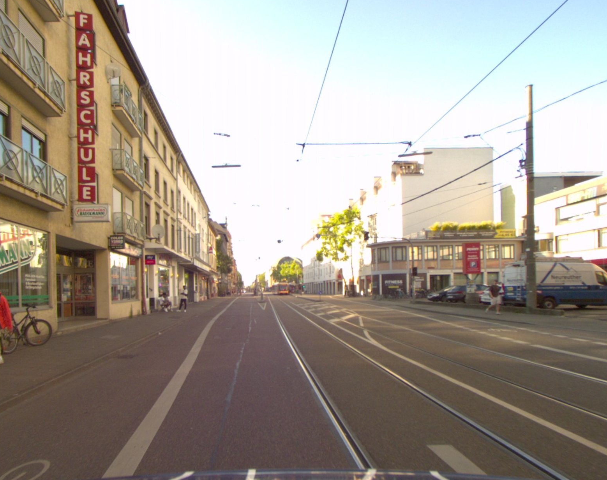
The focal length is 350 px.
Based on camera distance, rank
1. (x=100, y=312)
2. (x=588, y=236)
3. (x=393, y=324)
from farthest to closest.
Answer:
(x=588, y=236)
(x=393, y=324)
(x=100, y=312)

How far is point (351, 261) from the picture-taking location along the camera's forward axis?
7004cm

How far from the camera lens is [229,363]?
7.64 meters

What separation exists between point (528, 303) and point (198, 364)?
1816 cm

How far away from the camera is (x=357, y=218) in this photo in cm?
5788

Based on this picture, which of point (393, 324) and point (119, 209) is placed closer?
point (119, 209)

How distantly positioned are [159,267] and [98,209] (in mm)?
11937

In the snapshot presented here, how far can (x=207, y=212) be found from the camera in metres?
51.3

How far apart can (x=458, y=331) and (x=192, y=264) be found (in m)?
21.8

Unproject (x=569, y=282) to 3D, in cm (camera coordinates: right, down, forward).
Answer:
(1311, 237, 1997)

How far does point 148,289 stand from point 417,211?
37.8m

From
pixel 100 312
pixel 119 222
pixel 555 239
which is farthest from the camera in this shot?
pixel 555 239

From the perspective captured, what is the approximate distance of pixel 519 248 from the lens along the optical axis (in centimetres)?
4402

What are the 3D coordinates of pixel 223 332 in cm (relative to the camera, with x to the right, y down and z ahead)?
(-323, 364, 1339)

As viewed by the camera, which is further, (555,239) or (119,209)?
(555,239)

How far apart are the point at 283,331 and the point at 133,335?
241 inches

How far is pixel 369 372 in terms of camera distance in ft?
24.8

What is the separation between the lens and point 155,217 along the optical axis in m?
22.2

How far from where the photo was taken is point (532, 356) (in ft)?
32.2

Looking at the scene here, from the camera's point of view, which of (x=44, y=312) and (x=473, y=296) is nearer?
(x=44, y=312)

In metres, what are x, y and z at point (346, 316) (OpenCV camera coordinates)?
(2.72, 5.15, 23.89)

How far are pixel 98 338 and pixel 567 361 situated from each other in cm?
1312

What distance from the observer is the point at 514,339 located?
1353 centimetres
